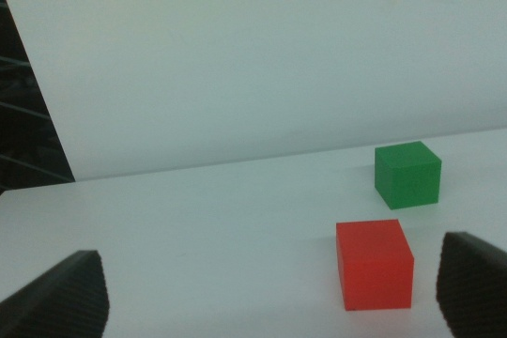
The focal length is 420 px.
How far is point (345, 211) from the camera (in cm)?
45.2
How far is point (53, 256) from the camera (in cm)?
44.1
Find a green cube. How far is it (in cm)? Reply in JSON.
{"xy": [407, 174], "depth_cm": 42.3}
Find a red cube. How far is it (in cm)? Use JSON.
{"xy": [375, 265], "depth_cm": 30.4}
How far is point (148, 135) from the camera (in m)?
0.609
